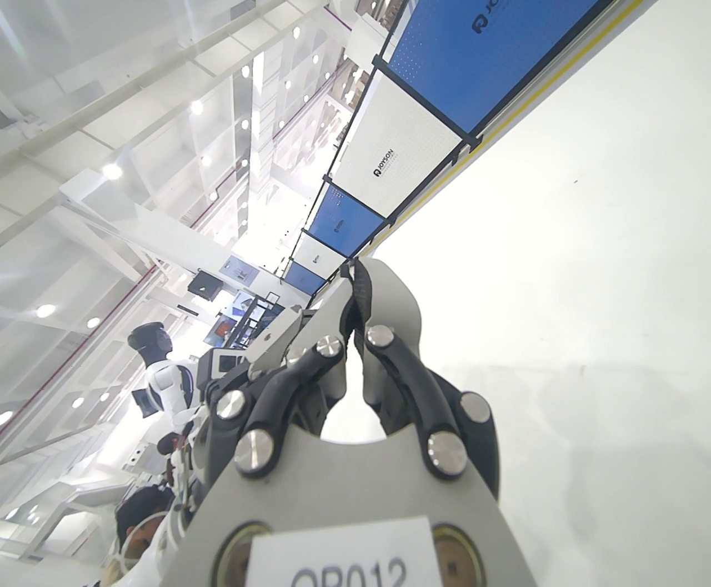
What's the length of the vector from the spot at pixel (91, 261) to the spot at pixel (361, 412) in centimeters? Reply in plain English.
Estimated: 704.7 cm.
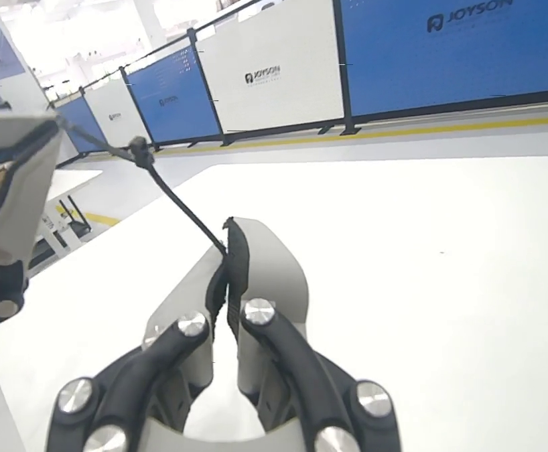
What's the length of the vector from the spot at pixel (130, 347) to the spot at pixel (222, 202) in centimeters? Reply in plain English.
Estimated: 31.1 cm.
